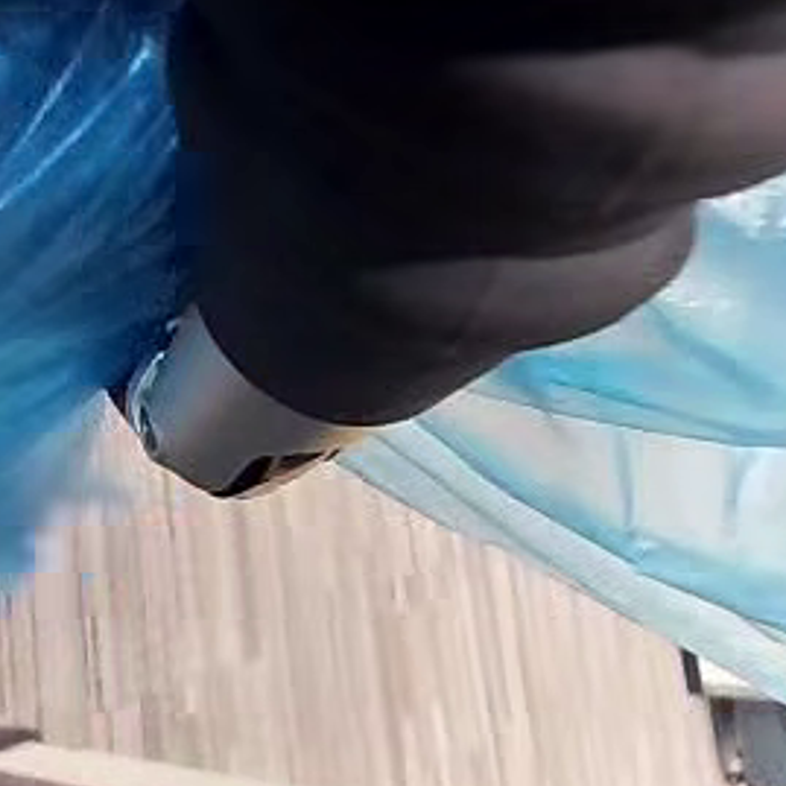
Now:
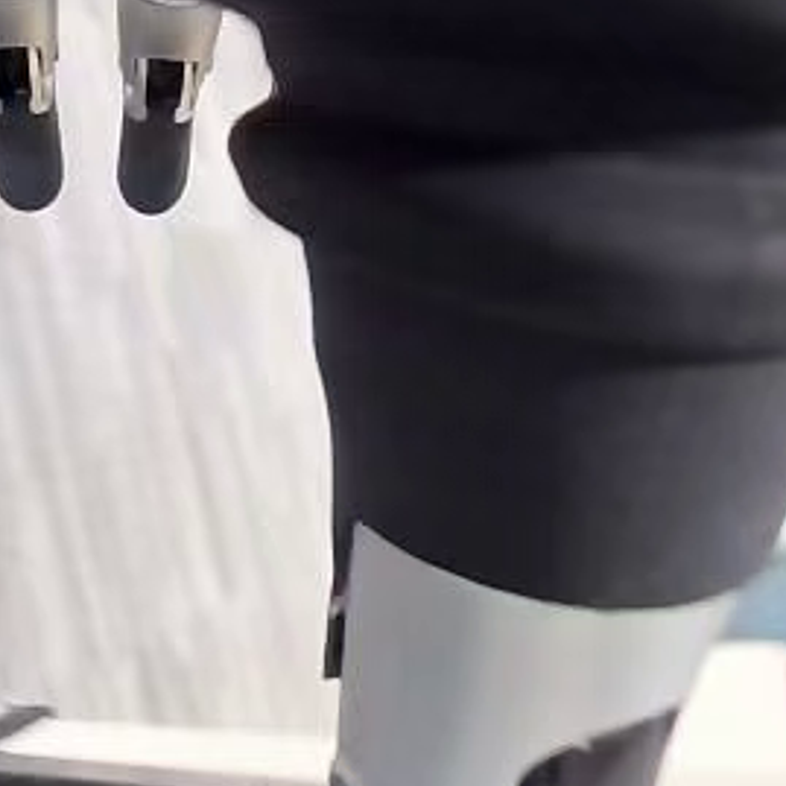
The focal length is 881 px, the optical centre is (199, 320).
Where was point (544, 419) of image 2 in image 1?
on the gripper
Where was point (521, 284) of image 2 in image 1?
on the gripper
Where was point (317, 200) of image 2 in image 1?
on the gripper
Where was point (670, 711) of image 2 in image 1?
moved
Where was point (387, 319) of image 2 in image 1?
on the gripper
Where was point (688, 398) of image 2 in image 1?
on the gripper
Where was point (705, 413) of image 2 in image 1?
on the gripper
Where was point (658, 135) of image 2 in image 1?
on the gripper
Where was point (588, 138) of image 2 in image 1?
on the gripper
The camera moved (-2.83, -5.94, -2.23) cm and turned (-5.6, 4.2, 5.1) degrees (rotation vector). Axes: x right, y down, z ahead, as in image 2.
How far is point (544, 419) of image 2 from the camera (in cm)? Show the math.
In image 1: it moves with the camera, so can't triangulate
Depth ≈ 6.8 cm
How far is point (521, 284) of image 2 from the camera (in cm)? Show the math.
In image 1: it moves with the camera, so can't triangulate
Depth ≈ 6.1 cm
